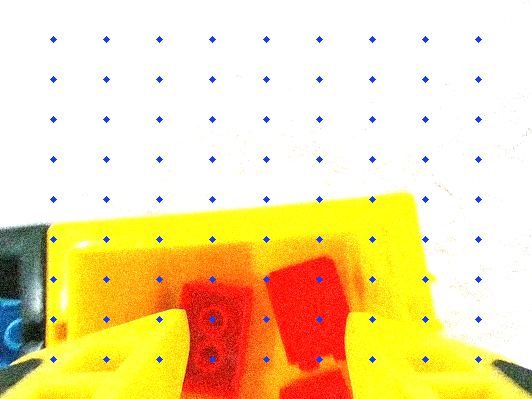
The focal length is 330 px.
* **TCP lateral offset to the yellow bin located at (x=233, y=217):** Left 1 centimetre.
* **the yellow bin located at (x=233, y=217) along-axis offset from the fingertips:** 2 centimetres.
